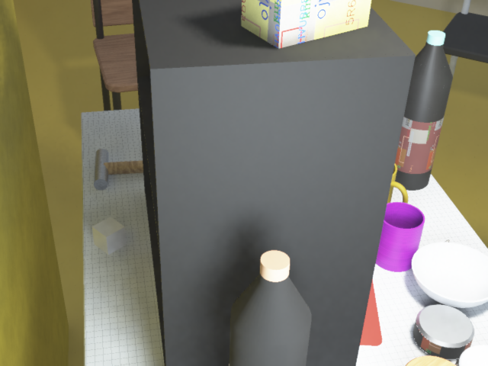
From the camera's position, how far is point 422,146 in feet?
4.179

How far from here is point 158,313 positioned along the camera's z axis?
1.040m

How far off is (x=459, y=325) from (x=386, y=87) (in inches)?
18.42

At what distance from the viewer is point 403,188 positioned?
1198mm

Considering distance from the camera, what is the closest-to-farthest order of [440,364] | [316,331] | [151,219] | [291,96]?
[291,96] < [440,364] < [316,331] < [151,219]

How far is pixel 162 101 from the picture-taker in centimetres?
64.8

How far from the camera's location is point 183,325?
831 millimetres

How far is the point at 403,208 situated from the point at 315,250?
396 mm

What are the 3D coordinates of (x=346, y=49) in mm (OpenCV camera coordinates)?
(104, -135, 680)

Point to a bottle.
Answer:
(423, 113)

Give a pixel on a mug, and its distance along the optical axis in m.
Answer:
(399,240), 1.095 m

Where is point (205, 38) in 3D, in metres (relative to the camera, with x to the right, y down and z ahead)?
(-0.040, -0.149, 0.691)

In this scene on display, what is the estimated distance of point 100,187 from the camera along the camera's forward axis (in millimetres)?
1296

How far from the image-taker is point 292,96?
2.204 feet

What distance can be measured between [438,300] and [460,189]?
1617 millimetres

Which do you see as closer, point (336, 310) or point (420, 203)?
point (336, 310)

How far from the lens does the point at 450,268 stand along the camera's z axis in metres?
1.134

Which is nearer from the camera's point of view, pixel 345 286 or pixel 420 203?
pixel 345 286

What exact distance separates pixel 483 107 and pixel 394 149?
101.77 inches
